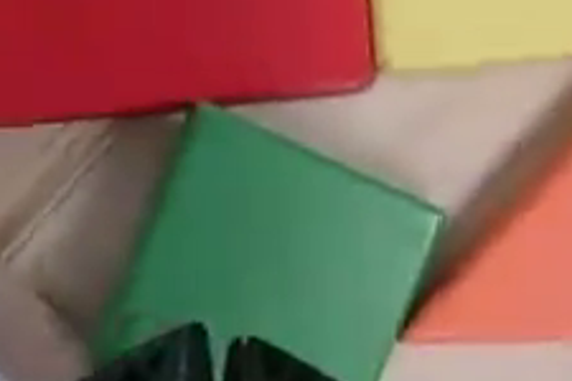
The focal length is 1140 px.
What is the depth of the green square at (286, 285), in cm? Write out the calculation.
Actual size ~ 3.6 cm
Edge pixels: (146, 225), (398, 333)
Size in the image = sqrt((398 - 146)**2 + (333 - 225)**2) = 274 px
Depth = focal length * actual size / size in the image = 1140 * 3.6 / 274 = 15.0 cm
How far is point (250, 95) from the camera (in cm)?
14.9
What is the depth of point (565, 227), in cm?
14.9
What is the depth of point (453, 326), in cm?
14.9
